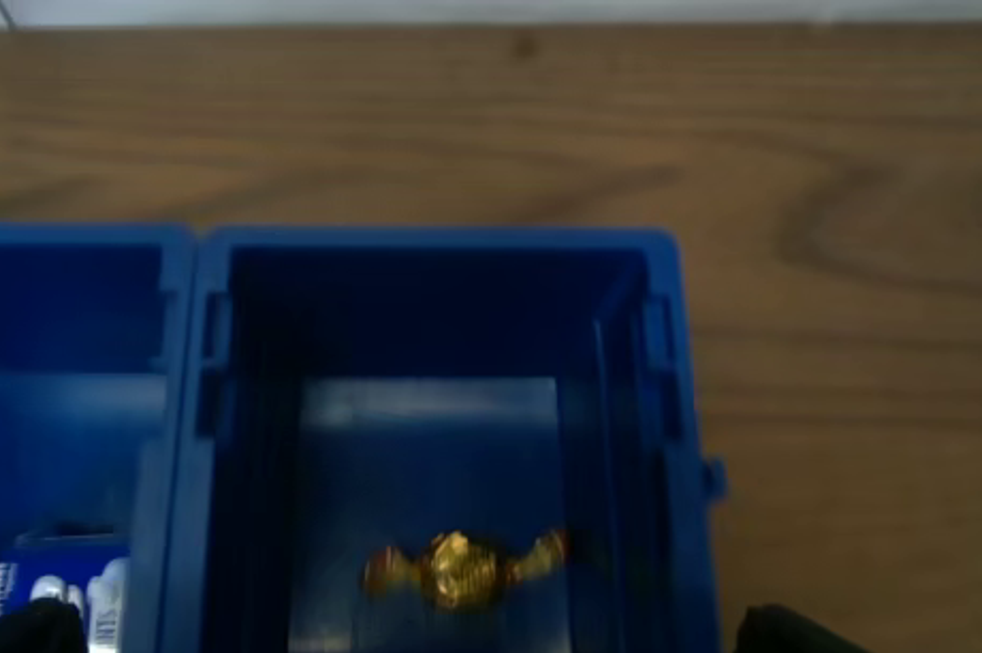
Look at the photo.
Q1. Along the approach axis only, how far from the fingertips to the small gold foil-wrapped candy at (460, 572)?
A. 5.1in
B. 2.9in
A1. B. 2.9in

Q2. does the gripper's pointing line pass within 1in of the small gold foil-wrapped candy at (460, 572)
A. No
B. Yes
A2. A. No

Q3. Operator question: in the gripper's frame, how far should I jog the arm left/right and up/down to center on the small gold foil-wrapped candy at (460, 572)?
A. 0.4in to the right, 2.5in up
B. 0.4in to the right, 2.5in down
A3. B. 0.4in to the right, 2.5in down

